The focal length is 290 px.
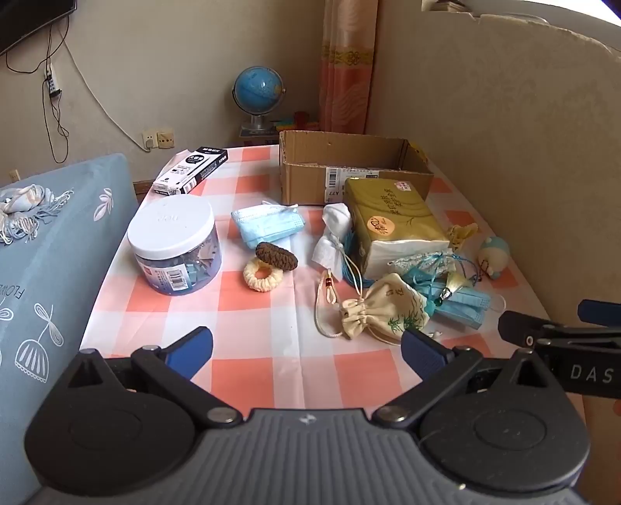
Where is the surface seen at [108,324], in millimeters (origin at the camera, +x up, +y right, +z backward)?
(-69, -218, -257)

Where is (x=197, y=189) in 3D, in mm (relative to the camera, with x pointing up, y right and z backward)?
(120, -184, -452)

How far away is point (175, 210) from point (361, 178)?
0.235 m

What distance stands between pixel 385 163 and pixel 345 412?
510 mm

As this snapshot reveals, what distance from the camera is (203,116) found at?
1197 millimetres

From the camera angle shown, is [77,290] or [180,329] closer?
[180,329]

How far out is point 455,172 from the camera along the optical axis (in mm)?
508

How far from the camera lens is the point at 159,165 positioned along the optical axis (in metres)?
1.324

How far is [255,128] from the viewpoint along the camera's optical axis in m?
1.145

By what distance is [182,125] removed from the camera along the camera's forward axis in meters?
1.202

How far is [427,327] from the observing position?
276 millimetres

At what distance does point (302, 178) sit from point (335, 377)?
0.261 meters

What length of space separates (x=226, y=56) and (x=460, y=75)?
1.036 metres

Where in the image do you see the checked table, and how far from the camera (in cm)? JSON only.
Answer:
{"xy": [248, 373], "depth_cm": 23.5}

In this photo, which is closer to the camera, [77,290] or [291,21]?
[77,290]

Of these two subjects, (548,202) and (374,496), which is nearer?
(374,496)

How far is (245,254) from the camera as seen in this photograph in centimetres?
34.4

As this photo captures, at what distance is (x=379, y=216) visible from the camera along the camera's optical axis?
0.306m
